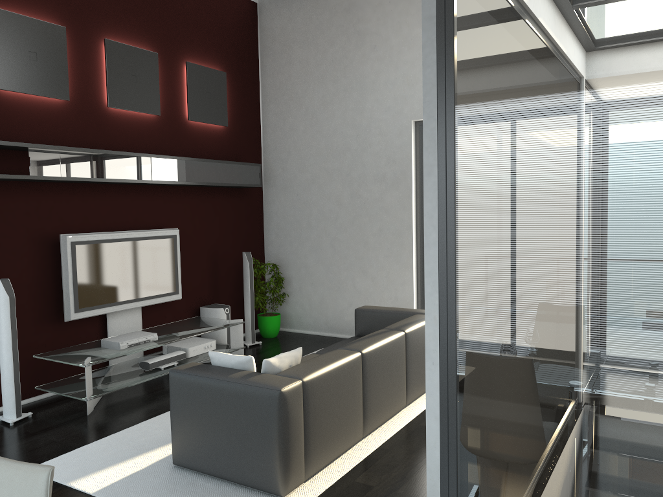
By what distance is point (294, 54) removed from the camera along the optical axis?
7578 mm

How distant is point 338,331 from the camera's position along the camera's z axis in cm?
752

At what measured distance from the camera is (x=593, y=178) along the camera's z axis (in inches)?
65.7

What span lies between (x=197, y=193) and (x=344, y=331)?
2551mm

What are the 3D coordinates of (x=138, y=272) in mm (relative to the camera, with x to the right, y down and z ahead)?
(-1999, 252, 5958)

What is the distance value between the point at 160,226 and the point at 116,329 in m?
1.25

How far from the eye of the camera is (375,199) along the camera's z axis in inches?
280

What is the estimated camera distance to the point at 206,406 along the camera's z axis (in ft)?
11.6

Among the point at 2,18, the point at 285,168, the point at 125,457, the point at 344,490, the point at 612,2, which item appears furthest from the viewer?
the point at 285,168

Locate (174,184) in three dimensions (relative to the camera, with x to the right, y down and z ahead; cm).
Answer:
(-170, -70, 621)

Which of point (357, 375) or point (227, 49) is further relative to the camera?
point (227, 49)

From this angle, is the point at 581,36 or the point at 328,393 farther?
the point at 328,393

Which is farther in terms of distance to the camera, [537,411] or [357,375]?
[357,375]

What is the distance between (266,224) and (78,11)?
3514 millimetres

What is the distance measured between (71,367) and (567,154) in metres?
5.20

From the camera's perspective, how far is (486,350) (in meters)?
1.87

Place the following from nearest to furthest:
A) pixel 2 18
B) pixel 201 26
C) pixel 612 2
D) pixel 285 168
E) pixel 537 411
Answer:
pixel 612 2 < pixel 537 411 < pixel 2 18 < pixel 201 26 < pixel 285 168

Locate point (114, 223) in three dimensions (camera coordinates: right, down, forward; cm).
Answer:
(-224, -26, 592)

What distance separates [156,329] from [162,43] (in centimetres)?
317

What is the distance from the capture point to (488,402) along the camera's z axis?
6.16 feet

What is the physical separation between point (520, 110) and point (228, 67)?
6204mm

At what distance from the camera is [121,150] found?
235 inches

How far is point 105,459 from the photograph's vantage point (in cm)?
391
